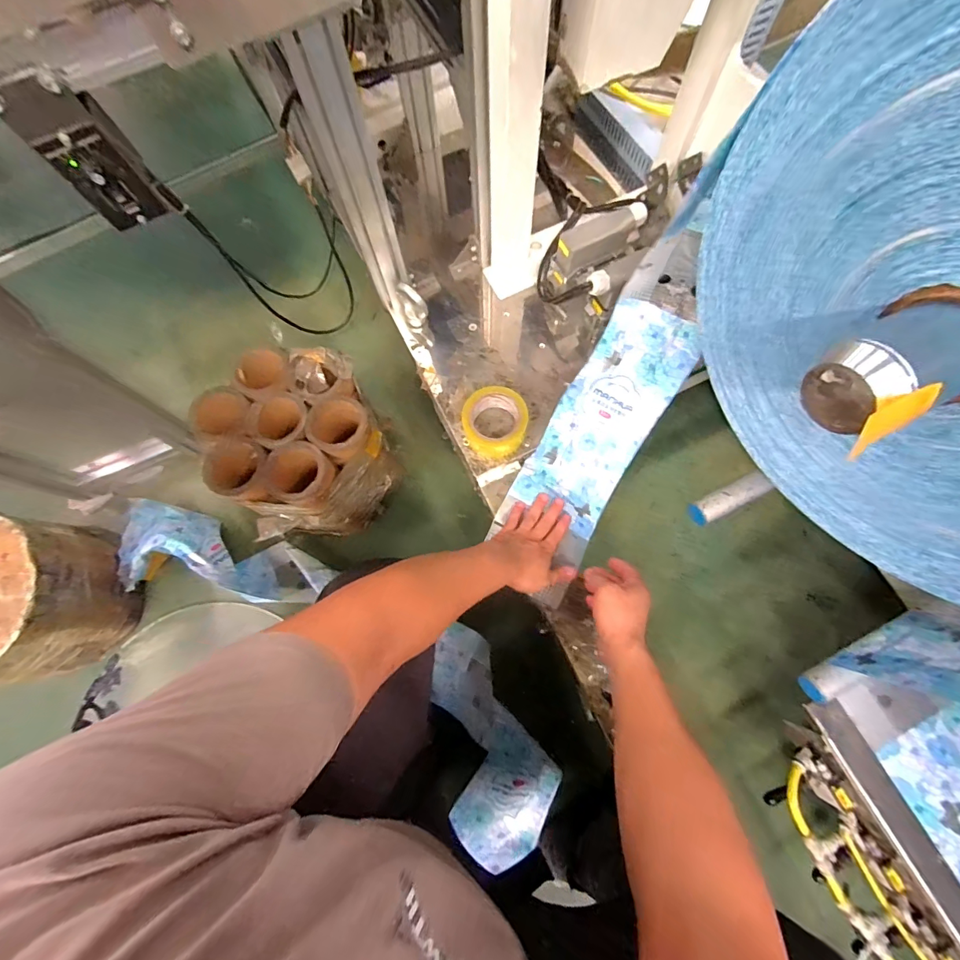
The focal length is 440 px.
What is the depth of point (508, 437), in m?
0.706
